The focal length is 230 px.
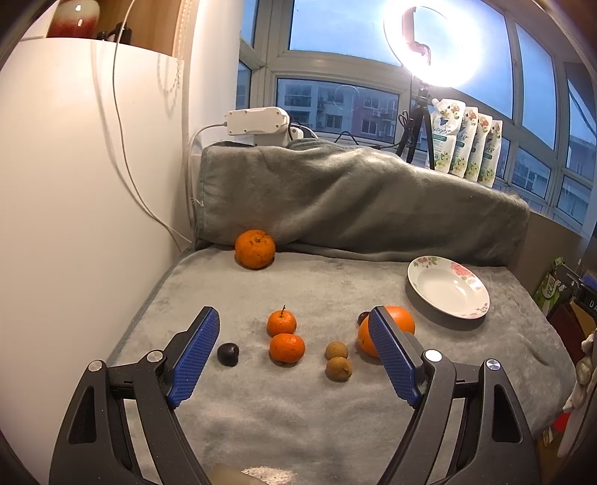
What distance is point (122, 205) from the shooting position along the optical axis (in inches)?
9.63

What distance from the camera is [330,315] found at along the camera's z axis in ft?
1.05

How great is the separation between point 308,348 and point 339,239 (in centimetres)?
24.0

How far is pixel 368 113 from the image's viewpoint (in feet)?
3.31

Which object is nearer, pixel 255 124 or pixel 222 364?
pixel 222 364

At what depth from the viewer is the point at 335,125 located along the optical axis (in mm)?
1056

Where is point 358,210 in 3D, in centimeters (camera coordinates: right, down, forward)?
(12.0, -7.0, 41.3)

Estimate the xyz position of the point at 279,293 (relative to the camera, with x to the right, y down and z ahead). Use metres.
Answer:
(-0.023, 0.071, 0.356)

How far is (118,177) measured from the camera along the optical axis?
0.23m

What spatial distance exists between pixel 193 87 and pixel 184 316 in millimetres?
421

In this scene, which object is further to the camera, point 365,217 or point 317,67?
point 317,67

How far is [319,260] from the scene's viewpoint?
0.44 metres

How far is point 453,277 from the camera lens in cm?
38.5

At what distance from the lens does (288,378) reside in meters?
0.23

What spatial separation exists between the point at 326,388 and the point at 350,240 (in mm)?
297

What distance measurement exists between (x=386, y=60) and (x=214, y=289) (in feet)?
4.12

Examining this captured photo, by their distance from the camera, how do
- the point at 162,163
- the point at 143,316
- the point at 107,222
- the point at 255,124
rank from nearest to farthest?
the point at 107,222 → the point at 143,316 → the point at 162,163 → the point at 255,124
